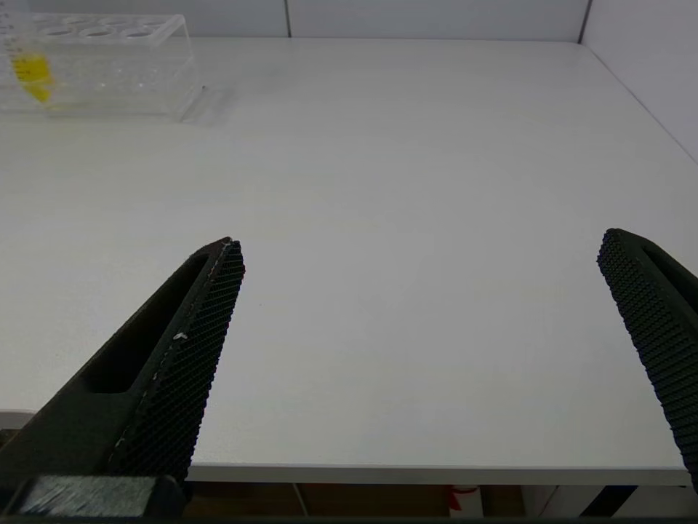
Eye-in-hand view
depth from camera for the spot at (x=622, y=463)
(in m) 0.229 metres
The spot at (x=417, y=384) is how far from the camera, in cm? 26.9 centimetres
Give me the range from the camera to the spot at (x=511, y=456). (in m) 0.235 metres
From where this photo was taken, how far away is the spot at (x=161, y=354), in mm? 87 millimetres
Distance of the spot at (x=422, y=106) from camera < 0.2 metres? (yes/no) no
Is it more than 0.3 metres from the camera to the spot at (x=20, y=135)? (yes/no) yes
